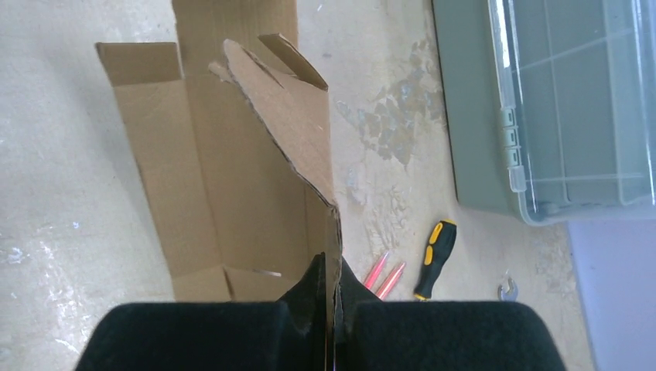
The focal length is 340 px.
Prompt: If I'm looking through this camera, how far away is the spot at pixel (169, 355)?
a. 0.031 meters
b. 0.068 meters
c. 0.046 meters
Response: a.

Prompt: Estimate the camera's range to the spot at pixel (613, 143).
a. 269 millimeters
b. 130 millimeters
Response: a.

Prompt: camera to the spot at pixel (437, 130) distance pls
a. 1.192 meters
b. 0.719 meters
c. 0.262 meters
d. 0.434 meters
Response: d.

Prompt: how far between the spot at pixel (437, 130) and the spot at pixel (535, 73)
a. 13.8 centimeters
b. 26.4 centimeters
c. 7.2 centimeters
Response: a.

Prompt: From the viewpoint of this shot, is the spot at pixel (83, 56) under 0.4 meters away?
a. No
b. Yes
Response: b.

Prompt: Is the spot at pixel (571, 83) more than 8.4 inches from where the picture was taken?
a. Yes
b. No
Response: a.

